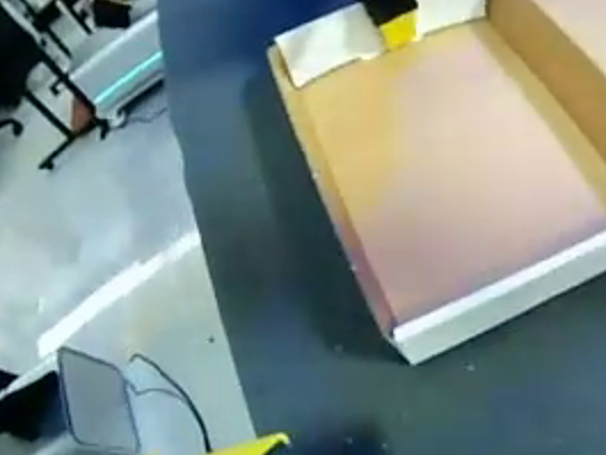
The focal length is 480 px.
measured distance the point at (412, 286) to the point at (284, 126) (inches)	5.7
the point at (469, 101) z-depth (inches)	10.4
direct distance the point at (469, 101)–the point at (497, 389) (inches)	6.5
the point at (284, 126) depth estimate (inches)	12.2
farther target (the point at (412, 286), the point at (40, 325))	point at (40, 325)
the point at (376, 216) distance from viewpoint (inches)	9.9
